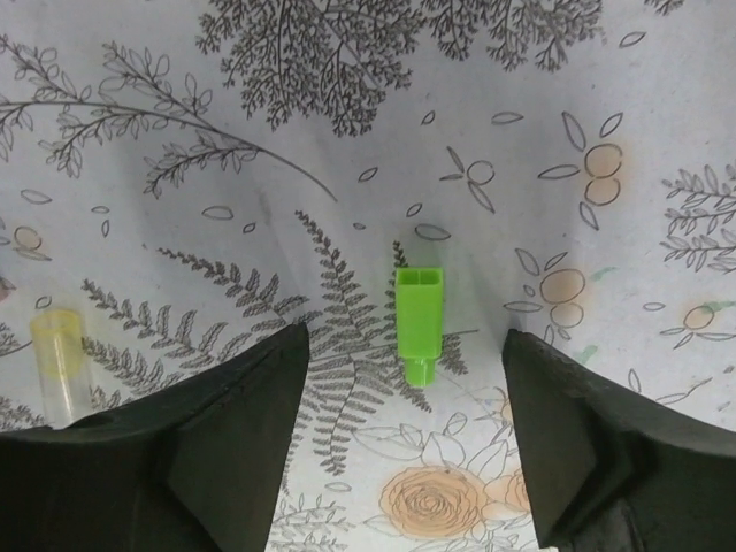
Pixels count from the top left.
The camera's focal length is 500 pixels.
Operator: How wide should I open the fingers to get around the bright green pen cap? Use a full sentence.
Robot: The bright green pen cap is roughly 1.3 cm across.
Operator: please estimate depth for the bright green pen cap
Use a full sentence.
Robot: In camera coordinates, the bright green pen cap has a depth of 13.7 cm.
